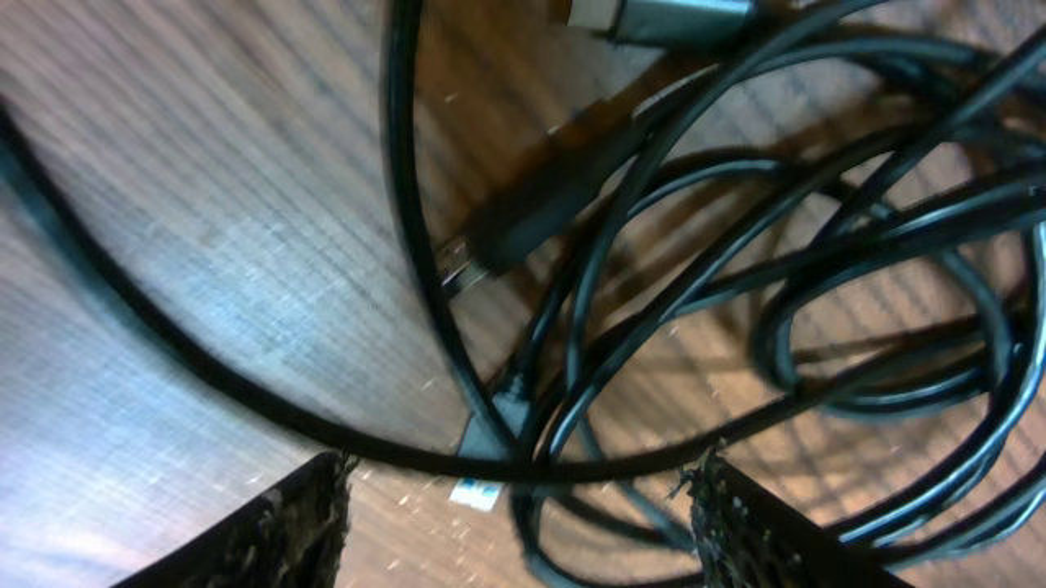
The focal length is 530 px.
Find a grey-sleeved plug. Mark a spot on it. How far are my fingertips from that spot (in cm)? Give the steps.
Where the fingertips would meet: pixel (519, 482), depth ≈ 9.5 cm
Grey-sleeved plug: pixel (698, 25), depth ≈ 8.6 cm
Forward = object depth - fingertip depth = 8.6 - 9.5 = -0.9 cm
Right of the fingertips ≈ 2.9 cm
Down from the fingertips ≈ -7.8 cm
Distance = √(forward² + right² + down²) = √((-0.9)² + 2.9² + (-7.8)²) = 8.4 cm
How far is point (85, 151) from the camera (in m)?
0.095
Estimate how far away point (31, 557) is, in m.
0.145
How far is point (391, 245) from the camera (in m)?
0.109
